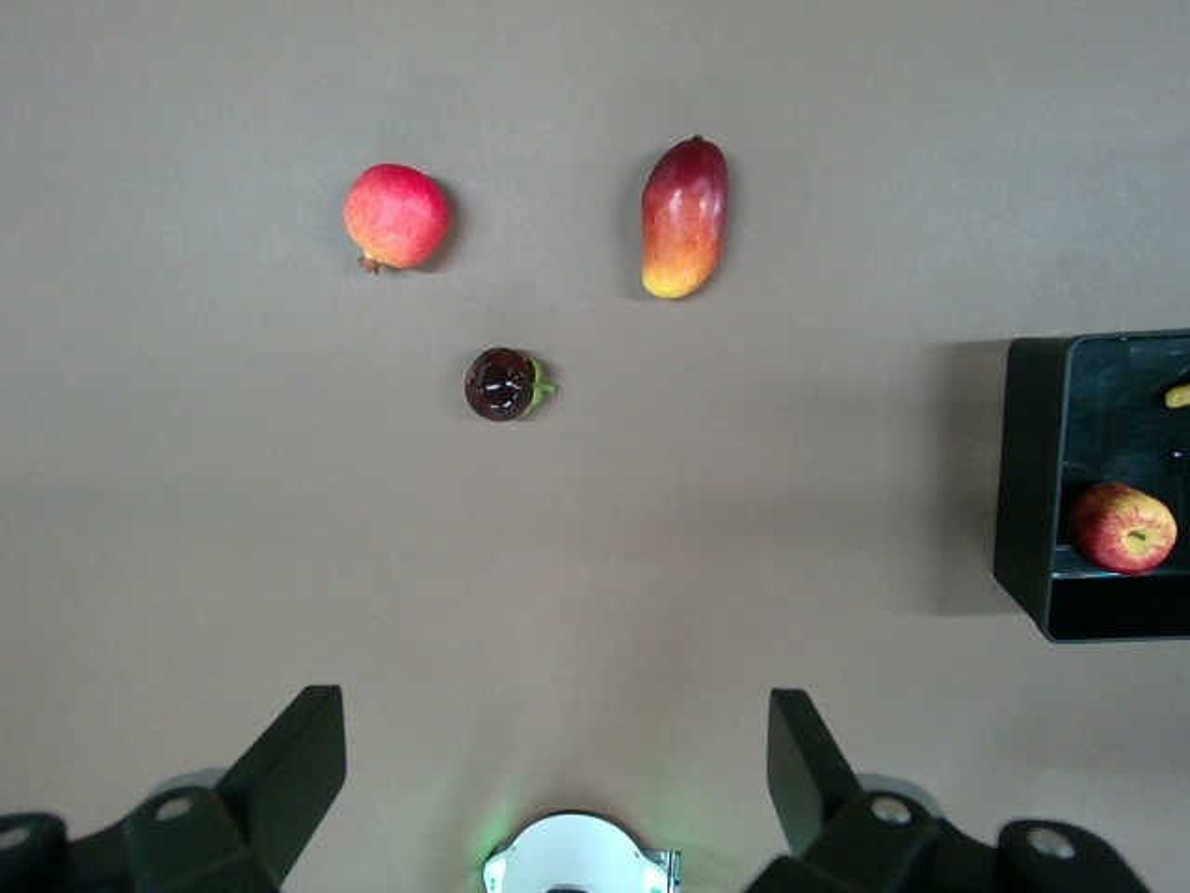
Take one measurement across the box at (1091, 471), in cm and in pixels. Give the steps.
Real span ≈ 25.6 cm
Opposite edges: (1091, 335), (1091, 642)
Span in pixels = 642 − 335 = 307 px
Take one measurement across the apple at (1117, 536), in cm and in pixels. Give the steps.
Real span ≈ 6.8 cm
Opposite edges: (1102, 568), (1140, 491)
Span in pixels = √((1140 − 1102)² + (568 − 491)²) = 86 px
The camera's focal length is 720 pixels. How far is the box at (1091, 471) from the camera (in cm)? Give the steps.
Distance from the camera = focal length × real span ÷ span in pixels = 720 × 25.6 ÷ 307 = 60.0 cm
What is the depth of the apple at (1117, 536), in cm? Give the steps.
Distance from the camera = focal length × real span ÷ span in pixels = 720 × 6.8 ÷ 86 = 56.9 cm
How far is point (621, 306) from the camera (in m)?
0.619
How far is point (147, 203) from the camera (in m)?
0.618
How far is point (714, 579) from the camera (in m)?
0.671
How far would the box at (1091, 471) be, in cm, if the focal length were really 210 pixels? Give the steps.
Distance from the camera = focal length × real span ÷ span in pixels = 210 × 25.6 ÷ 307 = 17.5 cm
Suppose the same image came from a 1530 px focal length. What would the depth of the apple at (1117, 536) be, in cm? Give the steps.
Distance from the camera = focal length × real span ÷ span in pixels = 1530 × 6.8 ÷ 86 = 121.0 cm
